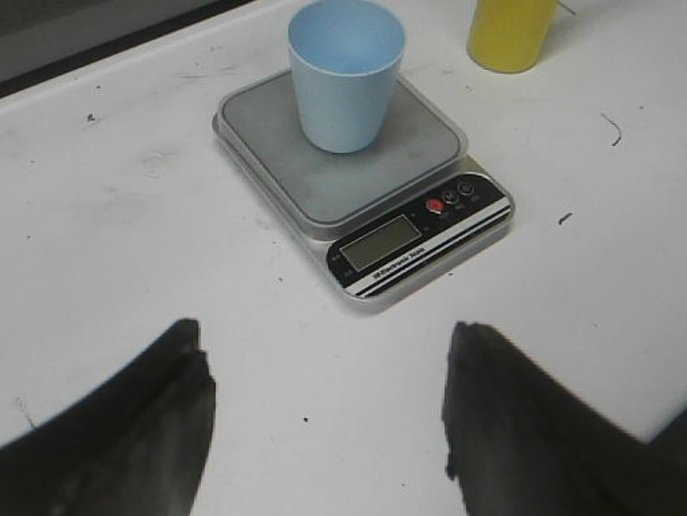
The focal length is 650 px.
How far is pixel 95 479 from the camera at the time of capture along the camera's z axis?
0.238ft

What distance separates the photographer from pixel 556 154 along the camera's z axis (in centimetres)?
51.9

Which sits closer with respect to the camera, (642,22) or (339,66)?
(339,66)

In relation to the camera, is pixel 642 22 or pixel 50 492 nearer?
pixel 50 492

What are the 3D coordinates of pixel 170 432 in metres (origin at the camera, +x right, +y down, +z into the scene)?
(-0.025, 0.025, 0.097)

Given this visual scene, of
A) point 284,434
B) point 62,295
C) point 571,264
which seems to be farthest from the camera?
point 571,264

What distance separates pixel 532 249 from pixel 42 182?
359 millimetres

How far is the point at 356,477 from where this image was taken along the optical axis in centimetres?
37.5

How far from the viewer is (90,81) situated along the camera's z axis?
1.776 feet

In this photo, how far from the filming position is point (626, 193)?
0.500 m

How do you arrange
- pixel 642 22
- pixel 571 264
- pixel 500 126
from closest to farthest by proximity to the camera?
pixel 571 264 < pixel 500 126 < pixel 642 22

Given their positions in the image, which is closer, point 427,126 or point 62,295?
point 62,295

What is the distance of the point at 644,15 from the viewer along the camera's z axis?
0.626 m

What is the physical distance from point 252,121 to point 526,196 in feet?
0.696

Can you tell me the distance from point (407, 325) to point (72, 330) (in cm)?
21.2

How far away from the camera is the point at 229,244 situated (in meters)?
0.457

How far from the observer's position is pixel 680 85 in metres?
0.571

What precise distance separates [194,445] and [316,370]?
0.989 feet

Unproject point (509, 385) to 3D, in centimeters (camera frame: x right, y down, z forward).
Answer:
(2.3, 1.8, 9.5)

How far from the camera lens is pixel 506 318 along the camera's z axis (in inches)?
17.14

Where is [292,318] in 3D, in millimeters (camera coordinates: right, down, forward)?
(-33, 39, 428)

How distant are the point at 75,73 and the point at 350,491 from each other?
40.4cm

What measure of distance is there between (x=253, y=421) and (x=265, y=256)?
115 millimetres
